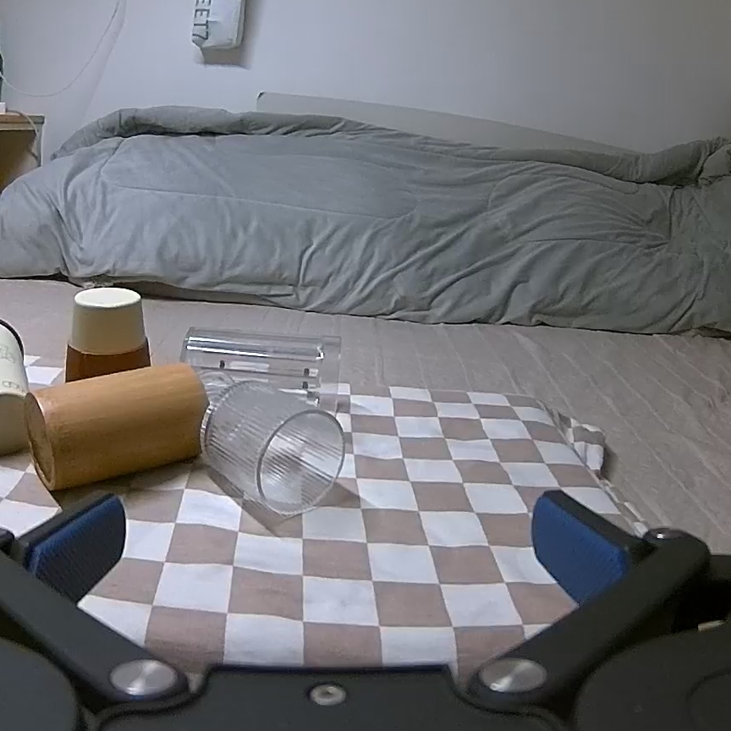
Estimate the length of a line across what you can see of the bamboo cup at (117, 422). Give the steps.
Actual span ≈ 7.0 cm
Endpoints: (105, 374), (130, 475)
Span in pixels = sqrt((130 - 105)^2 + (475 - 374)^2) = 104 px
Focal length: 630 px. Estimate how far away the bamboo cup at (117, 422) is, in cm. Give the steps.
Depth = focal length * actual span / span in pixels = 630 * 7.0 / 104 = 42.4 cm
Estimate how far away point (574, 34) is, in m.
1.400
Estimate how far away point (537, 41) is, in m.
1.406
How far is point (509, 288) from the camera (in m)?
1.185
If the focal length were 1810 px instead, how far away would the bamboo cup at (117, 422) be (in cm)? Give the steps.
Depth = focal length * actual span / span in pixels = 1810 * 7.0 / 104 = 121.8 cm
